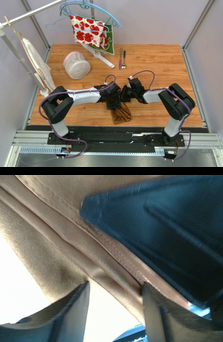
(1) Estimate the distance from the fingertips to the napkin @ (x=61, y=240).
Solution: Something like 5.9 centimeters.
